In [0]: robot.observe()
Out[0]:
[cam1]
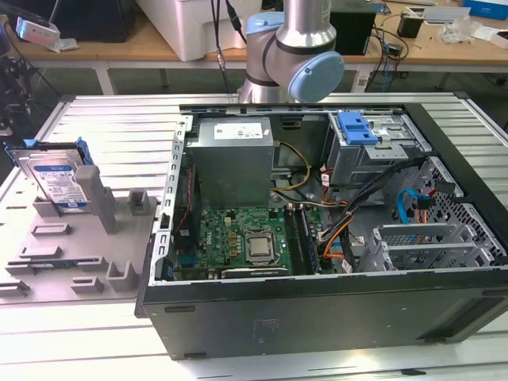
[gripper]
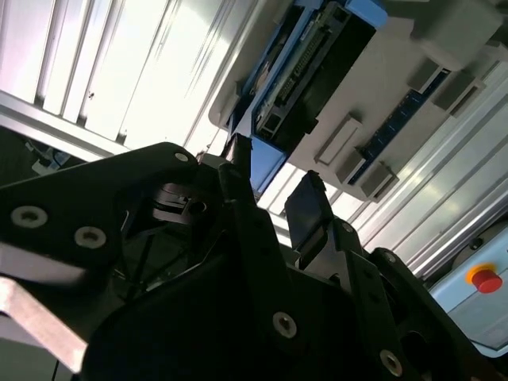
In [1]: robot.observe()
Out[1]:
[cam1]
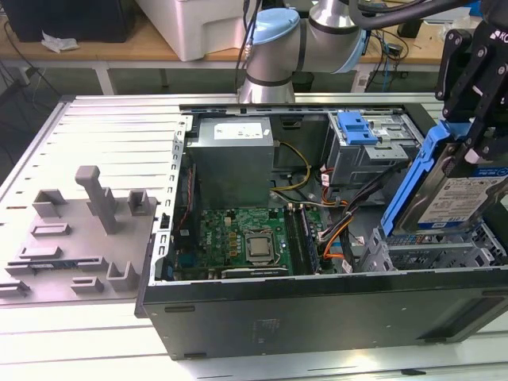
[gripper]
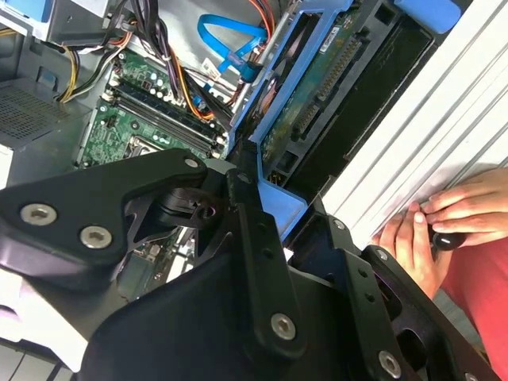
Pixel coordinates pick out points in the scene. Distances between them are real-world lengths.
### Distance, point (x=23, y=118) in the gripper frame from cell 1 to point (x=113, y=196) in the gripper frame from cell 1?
32.6 centimeters

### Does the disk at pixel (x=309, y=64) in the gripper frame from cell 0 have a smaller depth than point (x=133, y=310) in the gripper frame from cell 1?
no

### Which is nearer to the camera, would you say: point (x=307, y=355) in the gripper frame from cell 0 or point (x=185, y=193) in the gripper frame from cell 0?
point (x=307, y=355) in the gripper frame from cell 0

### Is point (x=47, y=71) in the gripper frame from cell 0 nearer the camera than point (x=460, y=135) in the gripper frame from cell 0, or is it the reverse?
point (x=47, y=71) in the gripper frame from cell 0

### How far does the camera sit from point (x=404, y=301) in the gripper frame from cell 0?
10.5 centimeters

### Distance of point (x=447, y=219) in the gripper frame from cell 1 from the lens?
43.1 centimeters

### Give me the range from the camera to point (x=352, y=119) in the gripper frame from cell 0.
30.0 centimeters

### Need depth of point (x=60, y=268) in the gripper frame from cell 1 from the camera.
6.4 centimeters

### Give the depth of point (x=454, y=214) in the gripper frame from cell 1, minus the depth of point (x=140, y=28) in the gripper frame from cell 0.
15.3 centimeters

